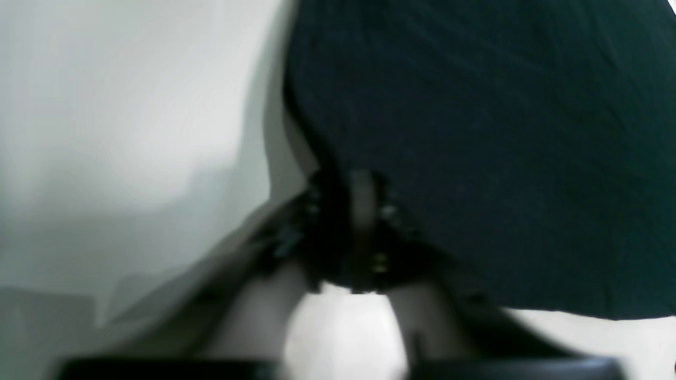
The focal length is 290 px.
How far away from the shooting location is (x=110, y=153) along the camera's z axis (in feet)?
0.32

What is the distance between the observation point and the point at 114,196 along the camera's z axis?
9.5 centimetres

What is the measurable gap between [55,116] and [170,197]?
0.143ft

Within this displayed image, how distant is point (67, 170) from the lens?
0.09 metres

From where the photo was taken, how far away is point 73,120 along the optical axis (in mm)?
94

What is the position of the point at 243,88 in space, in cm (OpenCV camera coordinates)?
(-4.0, -4.2, 11.5)

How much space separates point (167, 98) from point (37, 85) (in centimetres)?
3.9

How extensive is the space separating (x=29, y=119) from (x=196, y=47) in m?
0.06

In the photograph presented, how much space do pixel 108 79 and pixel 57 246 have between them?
0.189ft

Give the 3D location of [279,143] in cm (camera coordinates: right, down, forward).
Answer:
(-2.7, -2.0, 11.9)

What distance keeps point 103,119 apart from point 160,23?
0.135 ft

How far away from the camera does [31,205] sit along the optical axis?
0.288ft

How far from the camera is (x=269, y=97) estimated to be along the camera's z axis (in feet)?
0.39

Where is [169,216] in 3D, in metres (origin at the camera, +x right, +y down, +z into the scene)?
(-0.061, 0.008, 0.101)

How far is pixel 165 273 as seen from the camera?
10.0cm

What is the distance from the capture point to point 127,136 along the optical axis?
98mm

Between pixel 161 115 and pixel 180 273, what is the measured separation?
5.7cm

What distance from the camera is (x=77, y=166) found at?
93mm
